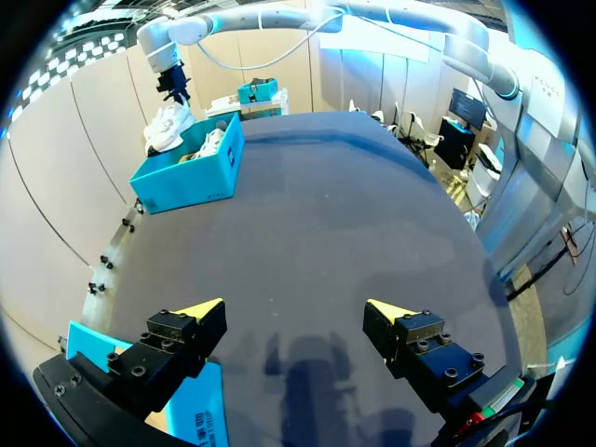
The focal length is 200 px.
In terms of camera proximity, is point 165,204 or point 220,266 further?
point 165,204

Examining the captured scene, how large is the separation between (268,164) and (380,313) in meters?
0.592

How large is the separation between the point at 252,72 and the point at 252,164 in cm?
202.5

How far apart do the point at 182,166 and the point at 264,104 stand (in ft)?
4.616

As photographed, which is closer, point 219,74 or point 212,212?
point 212,212

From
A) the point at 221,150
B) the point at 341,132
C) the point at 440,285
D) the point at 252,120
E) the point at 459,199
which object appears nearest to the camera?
the point at 440,285

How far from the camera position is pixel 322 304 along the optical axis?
0.318 meters

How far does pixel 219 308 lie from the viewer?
9.7 cm

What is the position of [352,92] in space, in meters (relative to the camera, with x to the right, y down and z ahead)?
(0.616, -1.483, 1.719)

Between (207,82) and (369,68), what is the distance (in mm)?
1930

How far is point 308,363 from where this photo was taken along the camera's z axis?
0.254m

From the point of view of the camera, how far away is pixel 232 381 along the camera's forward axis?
234 millimetres

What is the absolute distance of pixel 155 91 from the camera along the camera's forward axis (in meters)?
1.469

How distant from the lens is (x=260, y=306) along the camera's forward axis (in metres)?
0.321

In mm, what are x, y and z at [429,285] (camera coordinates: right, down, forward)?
(264, 113, 313)

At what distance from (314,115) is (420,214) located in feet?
2.507

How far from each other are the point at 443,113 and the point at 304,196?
2691 mm

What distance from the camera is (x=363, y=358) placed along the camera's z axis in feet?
0.816

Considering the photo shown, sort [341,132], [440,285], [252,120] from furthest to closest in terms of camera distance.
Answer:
[252,120]
[341,132]
[440,285]

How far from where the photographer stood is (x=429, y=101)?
162.0 centimetres

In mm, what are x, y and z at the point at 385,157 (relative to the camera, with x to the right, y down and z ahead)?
(310, -246, 607)

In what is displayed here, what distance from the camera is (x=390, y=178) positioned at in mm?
529
